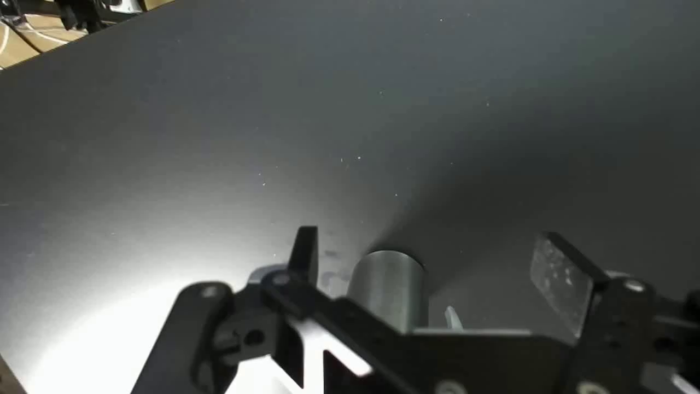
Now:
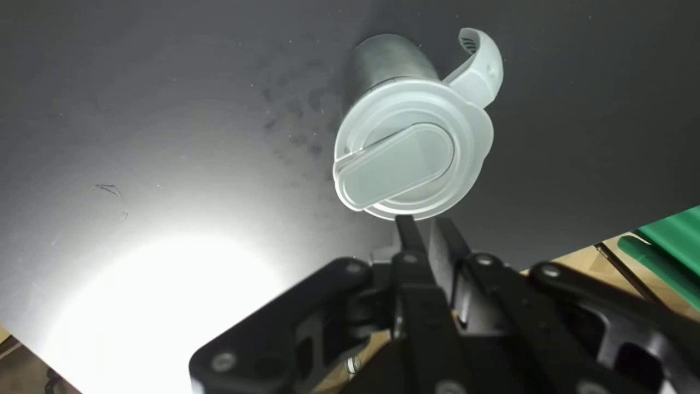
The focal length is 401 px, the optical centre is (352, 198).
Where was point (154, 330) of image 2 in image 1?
out of view
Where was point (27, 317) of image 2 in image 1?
[34, 372]
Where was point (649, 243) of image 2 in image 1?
out of view
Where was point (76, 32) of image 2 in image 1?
[144, 181]
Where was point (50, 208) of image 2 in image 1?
[82, 297]
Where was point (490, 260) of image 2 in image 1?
on the gripper
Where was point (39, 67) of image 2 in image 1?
[107, 197]
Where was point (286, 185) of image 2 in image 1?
hidden
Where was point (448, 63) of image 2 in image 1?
[446, 282]
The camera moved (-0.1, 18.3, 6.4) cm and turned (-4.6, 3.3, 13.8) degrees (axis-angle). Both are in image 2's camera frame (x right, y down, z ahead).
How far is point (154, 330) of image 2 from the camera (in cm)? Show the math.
Same point in image 1: out of view, so can't triangulate
Depth ≈ 62.7 cm
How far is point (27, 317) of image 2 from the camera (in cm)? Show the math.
Same point in image 1: (34, 372)
Lens distortion: small
With the camera's turn undone = (34, 372) rotated by (4.6, -3.3, -13.8) degrees = (57, 415)
Shift in y = 415 - 317 = 98 px
Pixels from centre = 415 - 198 = 217 px
Depth = (focal length × move down - pixels from centre × move ahead) / shift = (401 × 18.3 - 217 × 6.4) / 98 = (7338.3 - 1388.8) / 98 = 5949.5 / 98 = 60.7 cm
